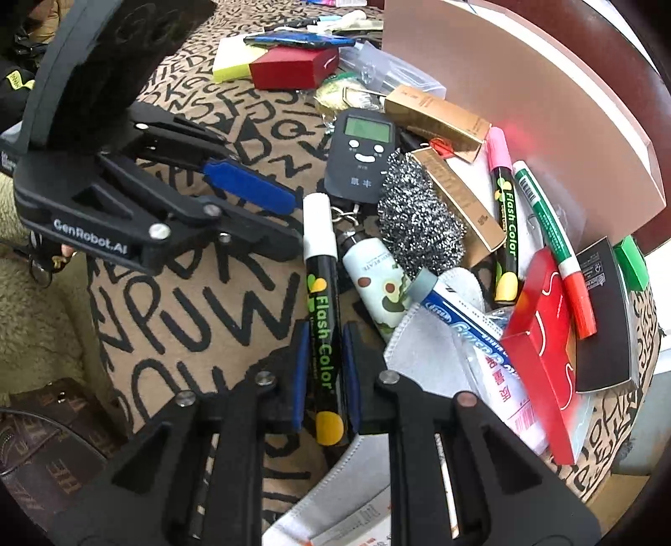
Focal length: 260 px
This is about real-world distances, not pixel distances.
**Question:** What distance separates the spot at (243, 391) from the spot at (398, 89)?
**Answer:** 20.8 centimeters

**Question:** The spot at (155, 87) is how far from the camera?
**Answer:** 22.8 centimeters

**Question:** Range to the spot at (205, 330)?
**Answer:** 12.4 centimeters

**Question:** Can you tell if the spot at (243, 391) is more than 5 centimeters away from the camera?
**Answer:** yep

